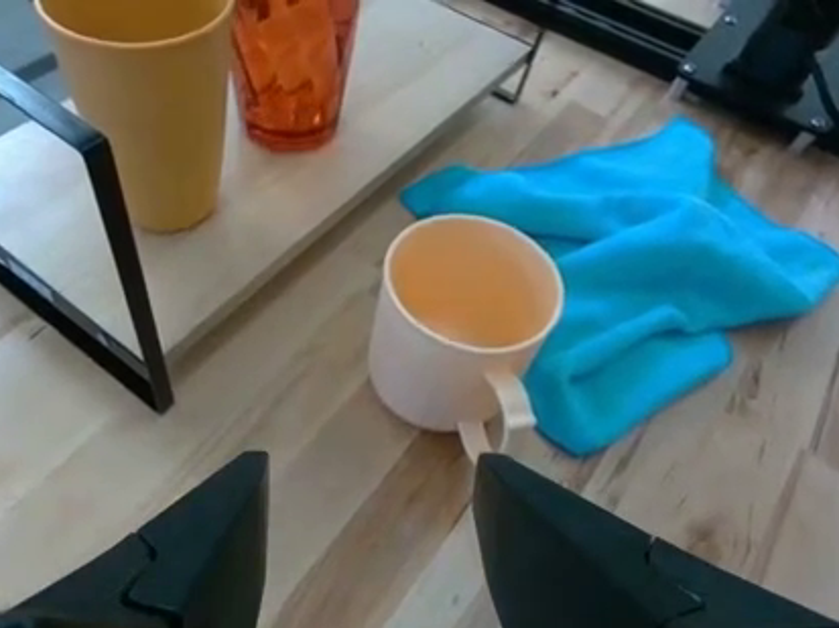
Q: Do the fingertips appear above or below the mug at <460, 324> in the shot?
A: In the shot, the fingertips are below the mug at <460, 324>.
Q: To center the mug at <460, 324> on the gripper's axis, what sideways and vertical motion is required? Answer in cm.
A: It's 6.8 cm right and 4.9 cm down in the gripper's frame.
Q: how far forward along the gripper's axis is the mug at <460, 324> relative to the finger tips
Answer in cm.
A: It's 27.3 cm.
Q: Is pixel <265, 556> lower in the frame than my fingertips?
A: Yes.
